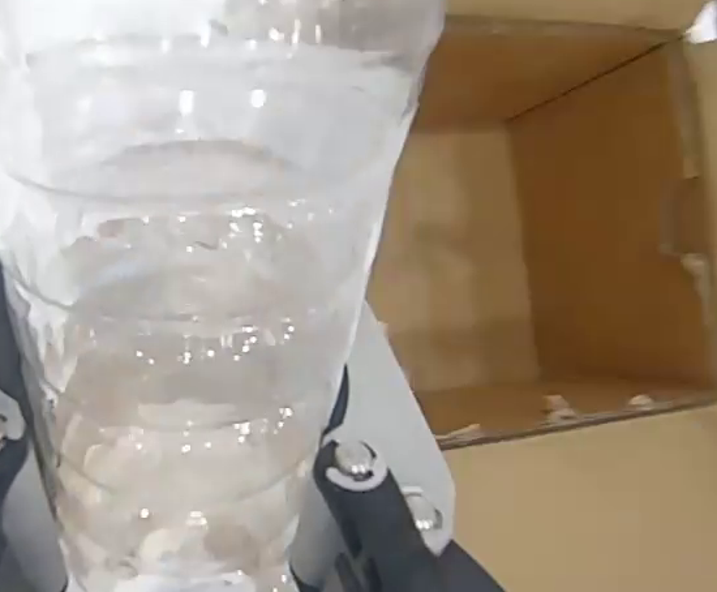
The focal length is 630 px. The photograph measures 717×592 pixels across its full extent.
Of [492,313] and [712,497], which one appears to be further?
[492,313]

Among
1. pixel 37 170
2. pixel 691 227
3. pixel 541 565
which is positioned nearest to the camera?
pixel 37 170

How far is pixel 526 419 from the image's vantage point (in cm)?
39.1

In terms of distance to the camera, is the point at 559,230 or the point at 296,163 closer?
the point at 296,163

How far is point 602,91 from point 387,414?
0.47m

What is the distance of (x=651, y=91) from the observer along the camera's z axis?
0.48 m

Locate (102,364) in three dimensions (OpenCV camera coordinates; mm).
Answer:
(-33, 9, 77)

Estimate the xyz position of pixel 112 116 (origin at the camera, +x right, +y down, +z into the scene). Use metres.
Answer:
(-0.026, -0.020, 0.064)

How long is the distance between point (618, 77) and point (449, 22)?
0.577 feet

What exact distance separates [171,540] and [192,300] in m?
0.04

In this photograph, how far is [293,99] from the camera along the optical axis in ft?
0.23

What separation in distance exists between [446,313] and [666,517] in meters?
0.22

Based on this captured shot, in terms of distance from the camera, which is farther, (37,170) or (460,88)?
(460,88)

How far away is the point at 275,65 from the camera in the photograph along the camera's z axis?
0.07 meters

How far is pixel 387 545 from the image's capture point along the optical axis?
0.267 ft

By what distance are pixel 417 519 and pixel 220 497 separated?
0.03 meters

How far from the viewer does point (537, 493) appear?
1.169 ft

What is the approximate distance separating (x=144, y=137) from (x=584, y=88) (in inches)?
20.26

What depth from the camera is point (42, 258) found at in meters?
0.07

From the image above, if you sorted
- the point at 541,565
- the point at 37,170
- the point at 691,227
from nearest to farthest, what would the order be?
the point at 37,170, the point at 541,565, the point at 691,227

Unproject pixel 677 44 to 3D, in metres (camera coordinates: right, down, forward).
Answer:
(0.202, -0.162, 0.464)

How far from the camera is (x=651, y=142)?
1.589ft

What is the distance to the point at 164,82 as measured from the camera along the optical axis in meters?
0.06
